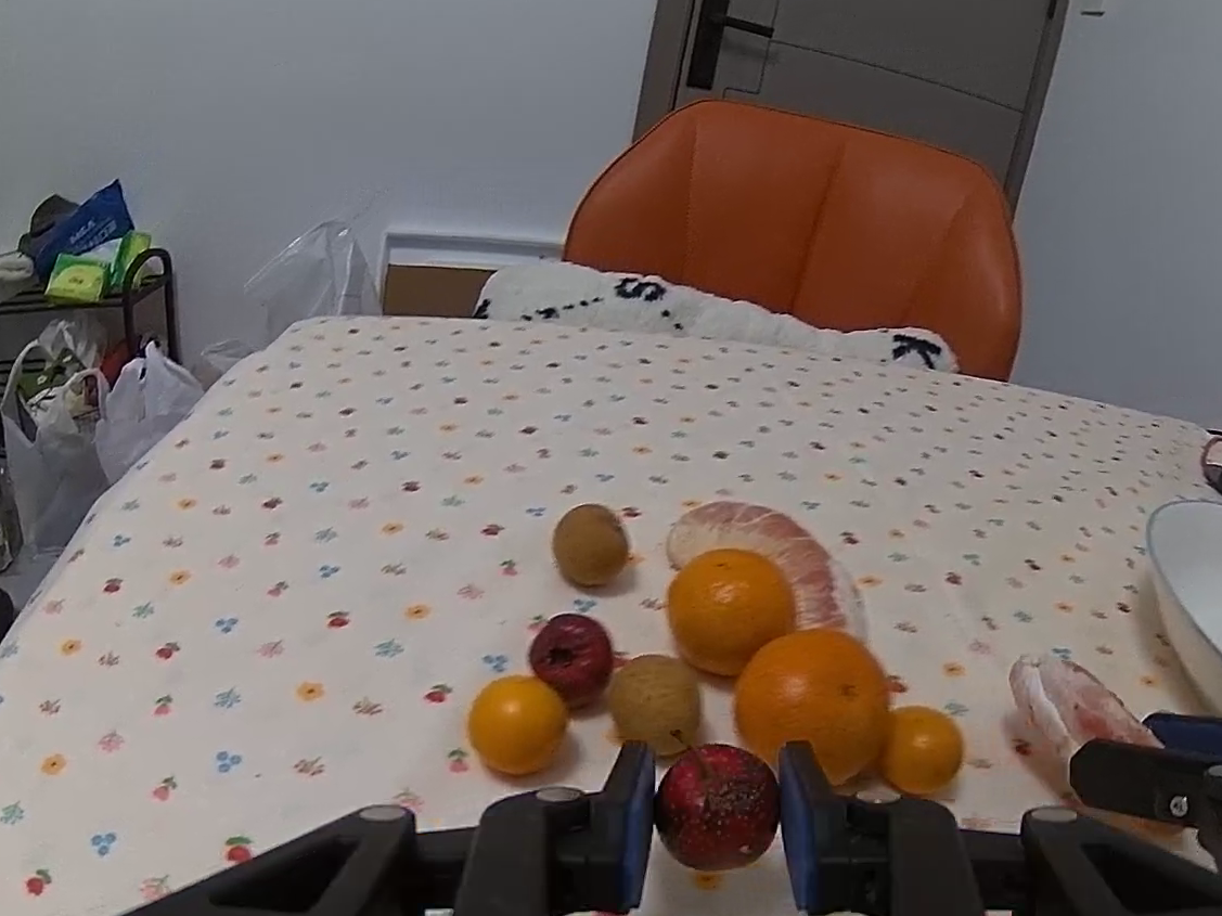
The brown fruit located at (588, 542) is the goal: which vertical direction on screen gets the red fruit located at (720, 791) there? Up
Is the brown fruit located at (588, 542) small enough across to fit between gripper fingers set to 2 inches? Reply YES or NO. YES
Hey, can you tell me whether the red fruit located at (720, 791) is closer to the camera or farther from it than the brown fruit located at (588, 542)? Closer
